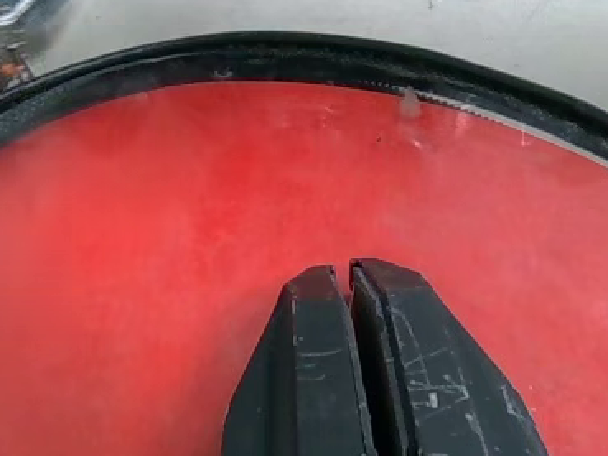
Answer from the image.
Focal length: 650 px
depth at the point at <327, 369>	0.071 m
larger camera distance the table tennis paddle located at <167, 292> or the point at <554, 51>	The point at <554, 51>
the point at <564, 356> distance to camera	0.113 m
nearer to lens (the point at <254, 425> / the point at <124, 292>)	The point at <254, 425>
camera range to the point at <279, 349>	0.077 m
